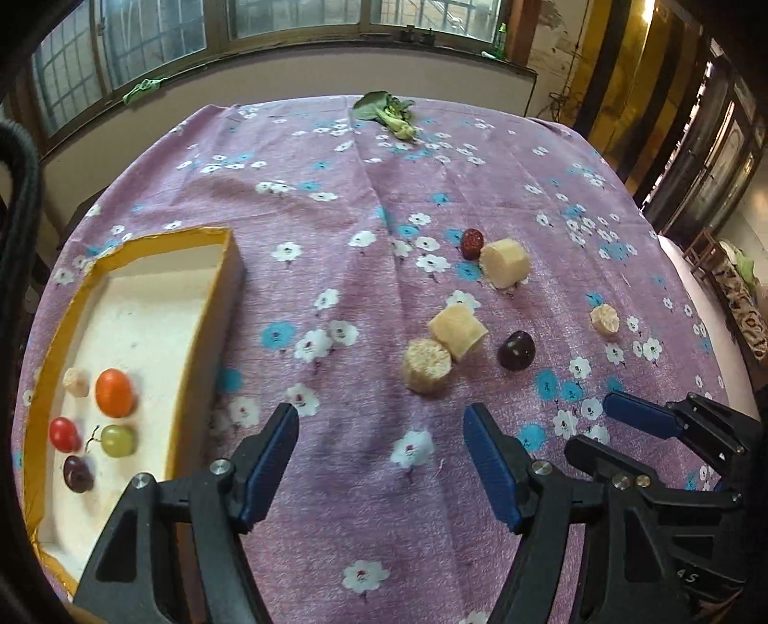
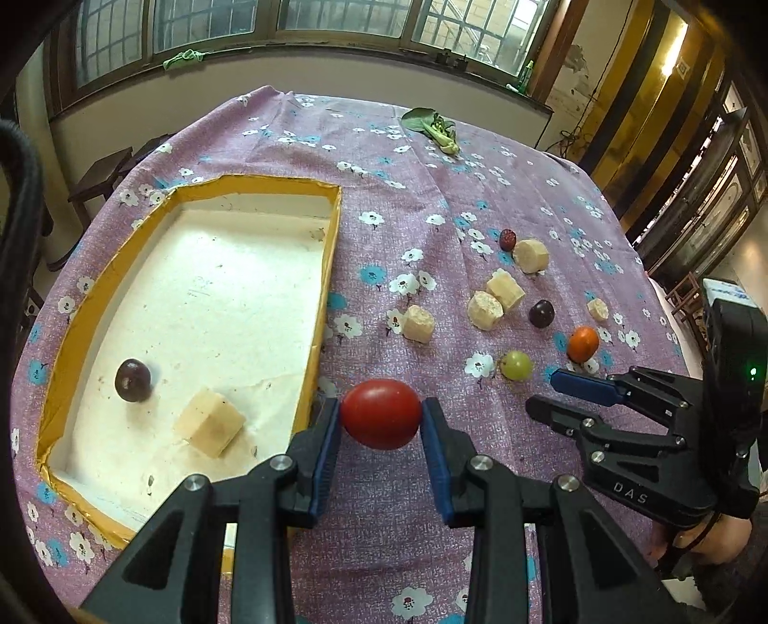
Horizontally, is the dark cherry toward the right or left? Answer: left
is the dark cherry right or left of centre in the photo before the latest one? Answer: right
